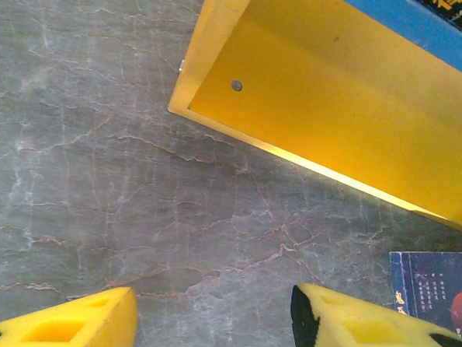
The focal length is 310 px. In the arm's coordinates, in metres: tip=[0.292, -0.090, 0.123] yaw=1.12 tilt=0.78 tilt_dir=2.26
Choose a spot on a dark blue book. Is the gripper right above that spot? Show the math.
Dark blue book: pixel (426, 278)
Spot straight below the gripper: (149, 280)
Offset right in the picture ≈ 0.232 m
Offset up in the picture ≈ -0.003 m
Picture right, in the arm's axes = (cos(yaw), sin(yaw)) = (cos(1.12), sin(1.12)) = (0.436, 0.900)
Picture up, in the arm's axes = (-sin(yaw), cos(yaw)) = (-0.900, 0.436)
Move = offset right * picture right + offset up * picture up = 0.232 * (0.436, 0.900) + (-0.003) * (-0.900, 0.436) = (0.104, 0.207) m
New position = tip + move = (0.292, -0.090) + (0.104, 0.207) = (0.396, 0.117) m
Length of the move = sqrt(0.104^2 + 0.207^2) = 0.232 m
Lined up (within 0.02 m)? 0.232 >= 0.02, so no
